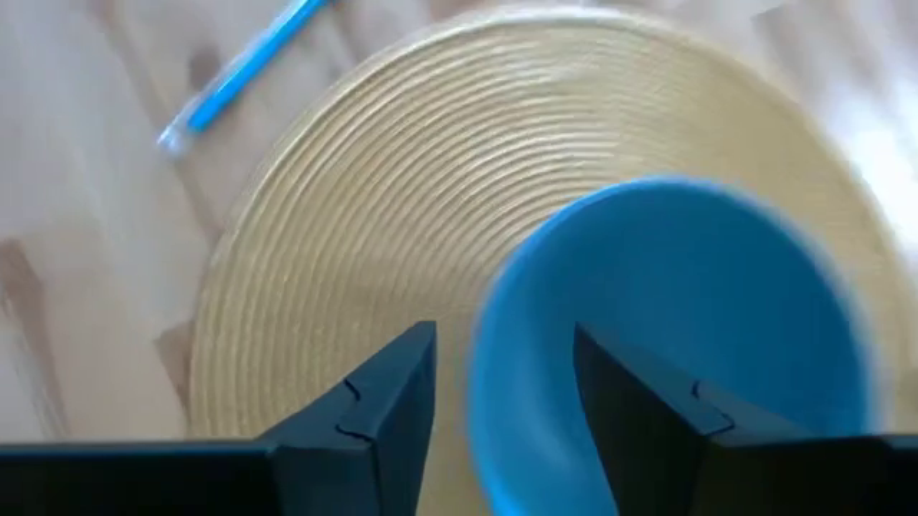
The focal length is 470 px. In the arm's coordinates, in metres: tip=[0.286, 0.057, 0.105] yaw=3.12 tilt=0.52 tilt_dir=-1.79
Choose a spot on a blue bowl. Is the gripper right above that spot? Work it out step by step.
Blue bowl: at (661, 263)
Going straight down, the gripper lands at: (479, 334)
Offset right in the image ≈ 0.080 m
Offset up in the image ≈ 0.030 m
Image right, in the arm's axes = (cos(yaw), sin(yaw)) = (cos(3.12), sin(3.12)) = (-1.000, 0.022)
Image up, in the arm's axes = (-sin(yaw), cos(yaw)) = (-0.022, -1.000)
Move = offset right * image right + offset up * image up = 0.080 * (-1.000, 0.022) + 0.030 * (-0.022, -1.000) = (-0.081, -0.028) m
Target = tip + move = (0.286, 0.057) + (-0.081, -0.028) = (0.205, 0.029) m
Distance to move = sqrt((-0.081)^2 + (-0.028)^2) = 0.086 m
Lined up (within 0.02 m)? 0.086 >= 0.02, so no
